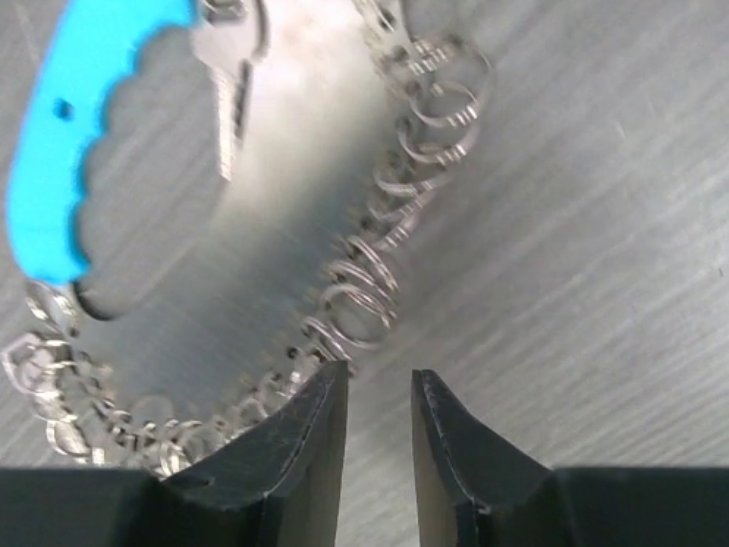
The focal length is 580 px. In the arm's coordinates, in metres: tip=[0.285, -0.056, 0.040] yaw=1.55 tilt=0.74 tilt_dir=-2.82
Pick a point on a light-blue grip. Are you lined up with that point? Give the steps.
Light-blue grip: pixel (122, 3)
Going straight down, the gripper lands at: (402, 359)
Error right in the image ≈ -0.085 m
Error up in the image ≈ 0.105 m
Image right, in the arm's axes = (cos(yaw), sin(yaw)) = (cos(1.55), sin(1.55)) = (0.021, 1.000)
Image up, in the arm's axes = (-sin(yaw), cos(yaw)) = (-1.000, 0.021)
Move = error right × image right + error up × image up = -0.085 × (0.021, 1.000) + 0.105 × (-1.000, 0.021) = (-0.107, -0.083) m
Target = tip + move = (0.285, -0.056) + (-0.107, -0.083) = (0.178, -0.139) m
Distance to move = √((-0.107)² + (-0.083)²) = 0.135 m
Lined up (within 0.02 m)? 0.135 ≥ 0.02, so no
